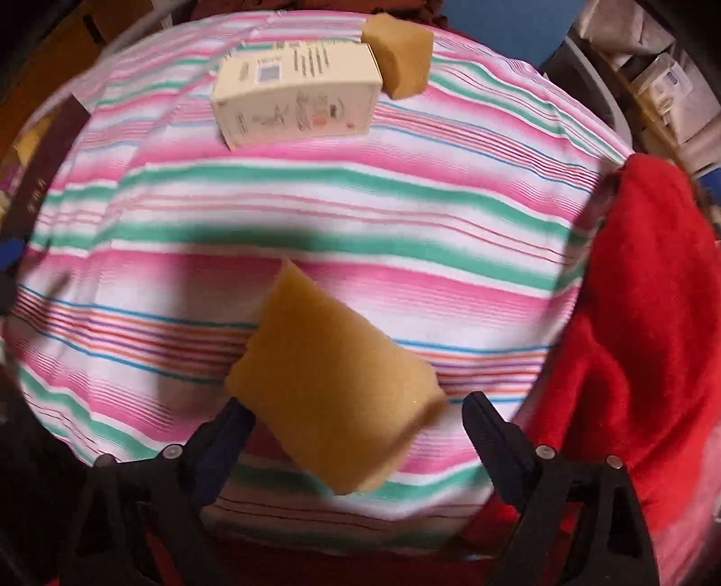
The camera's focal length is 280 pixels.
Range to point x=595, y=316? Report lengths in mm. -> Point x=595, y=316 lies at roughly 133 mm from the camera.
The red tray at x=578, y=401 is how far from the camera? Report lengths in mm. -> I can't find the red tray in this picture.
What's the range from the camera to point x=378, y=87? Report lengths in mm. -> Looking through the camera, point x=378, y=87 is about 118 mm away.
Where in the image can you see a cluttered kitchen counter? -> There isn't a cluttered kitchen counter in this view.
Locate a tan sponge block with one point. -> x=334, y=397
